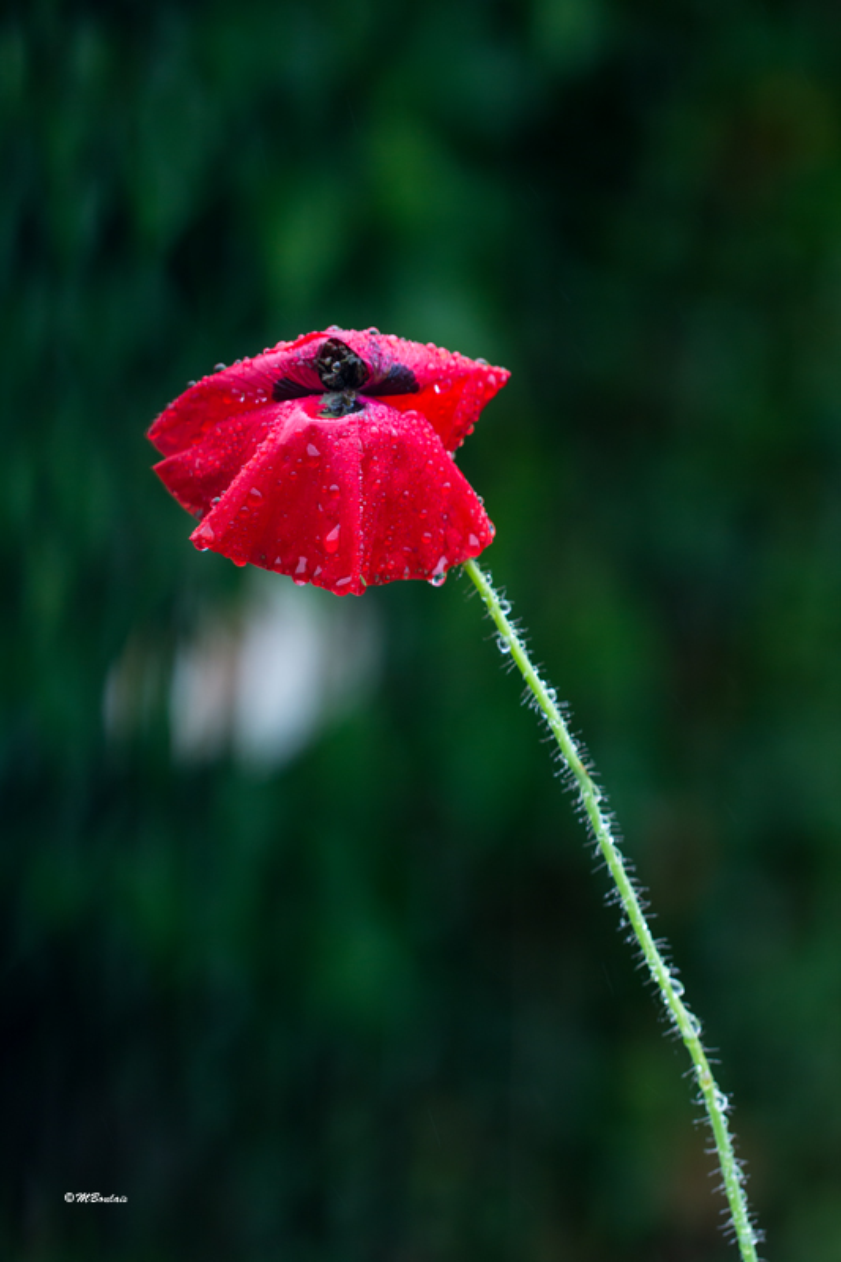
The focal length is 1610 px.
How far is the red petal @ column 347, row 502 to the spot at pixel column 18, row 507, in inches? No need to be exact.
Answer: 6 inches
How far does the camera sit from the spot at pixel column 21, row 330, in inches? No need to be exact.
Answer: 15 inches
What's the distance from my viewpoint to the spot at pixel column 373, row 428, in inches? No need to be exact.
Answer: 11 inches
